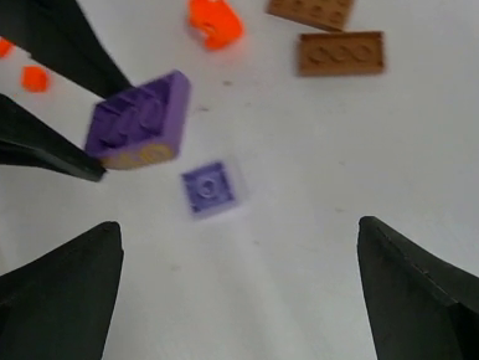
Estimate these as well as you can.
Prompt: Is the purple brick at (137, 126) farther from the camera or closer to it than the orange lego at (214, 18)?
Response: closer

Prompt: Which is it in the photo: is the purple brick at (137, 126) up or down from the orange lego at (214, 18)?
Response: down

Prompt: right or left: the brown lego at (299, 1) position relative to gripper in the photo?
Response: right

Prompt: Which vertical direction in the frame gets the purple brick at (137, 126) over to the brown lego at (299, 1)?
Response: up

